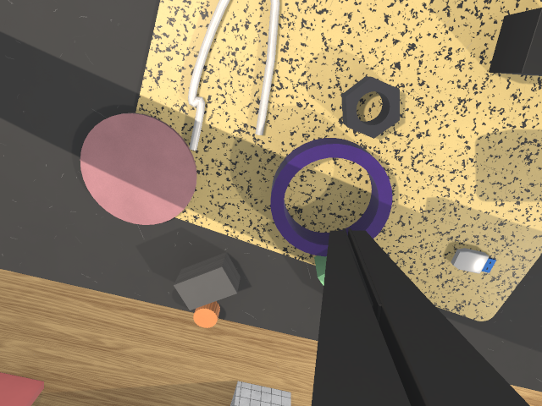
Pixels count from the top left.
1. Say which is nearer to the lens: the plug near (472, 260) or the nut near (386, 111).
The nut.
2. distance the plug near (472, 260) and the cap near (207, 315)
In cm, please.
Approximately 25.2 cm.
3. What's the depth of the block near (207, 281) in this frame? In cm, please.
Approximately 30.8 cm.
